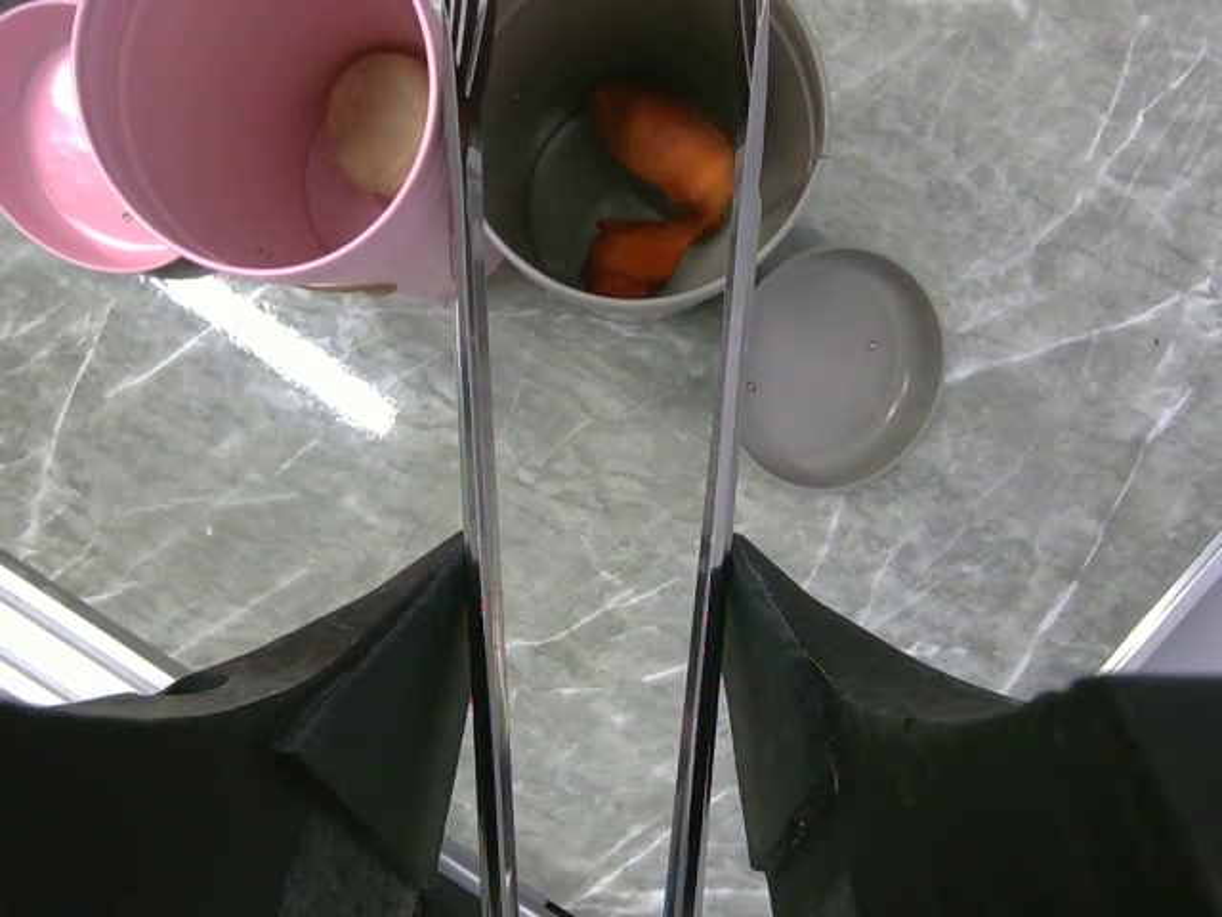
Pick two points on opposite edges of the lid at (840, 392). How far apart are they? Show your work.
Real span ~ 11.6 cm
Endpoints: (831, 488), (856, 248)
Span in pixels = sqrt((856 - 831)**2 + (488 - 248)**2) = 241 px
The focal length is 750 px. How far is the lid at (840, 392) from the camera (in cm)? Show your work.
Depth = focal length * real span / span in pixels = 750 * 11.6 / 241 = 36.1 cm
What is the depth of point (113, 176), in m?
0.212
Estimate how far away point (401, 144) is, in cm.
31.6
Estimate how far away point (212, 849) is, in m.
0.058
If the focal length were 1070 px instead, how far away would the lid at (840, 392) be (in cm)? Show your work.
Depth = focal length * real span / span in pixels = 1070 * 11.6 / 241 = 51.5 cm
